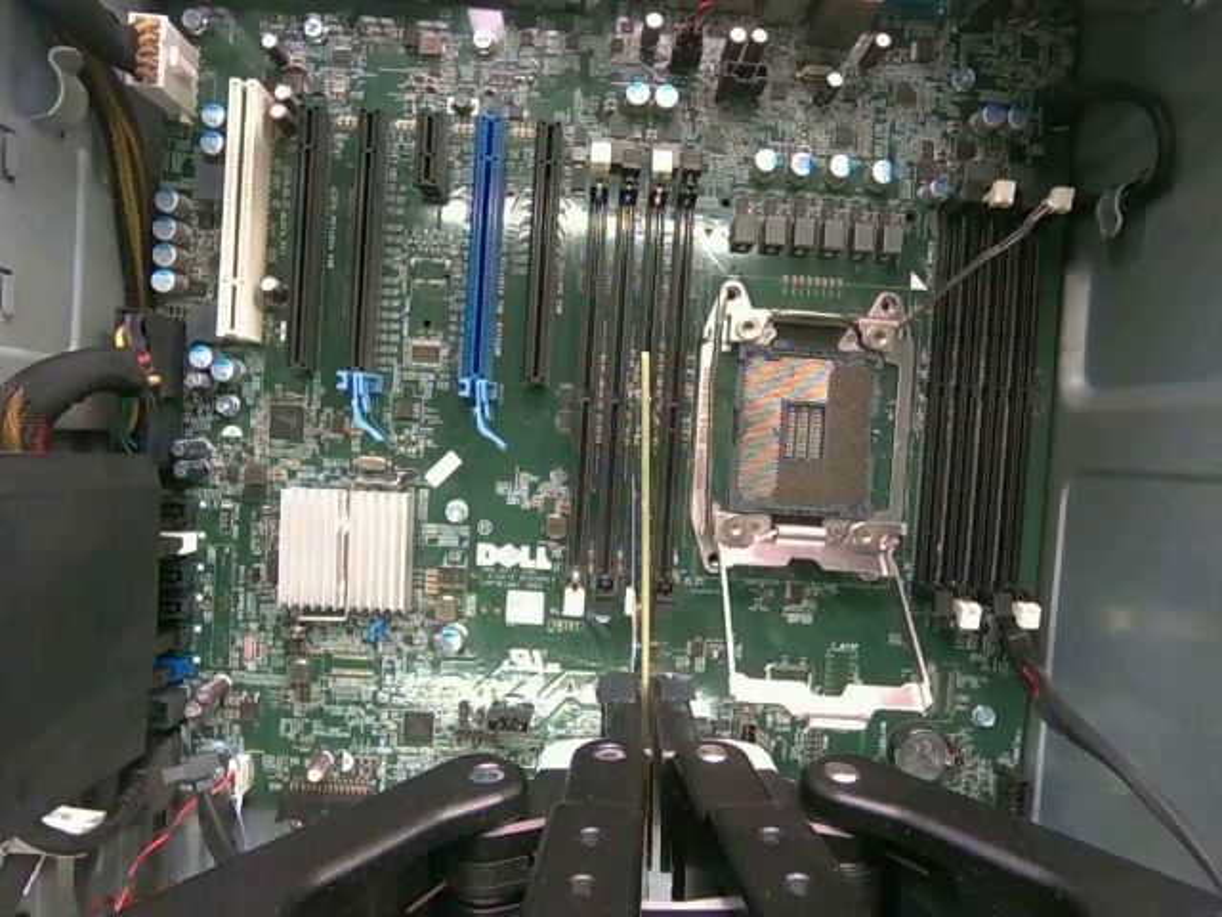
How wide should I open the fingers to get around the silver heatsink (inches)?
2 in

What's the as-the-crow-flies distance from the motherboard @ (x=480, y=480) to the socket @ (x=802, y=430) (inches)?
5 in

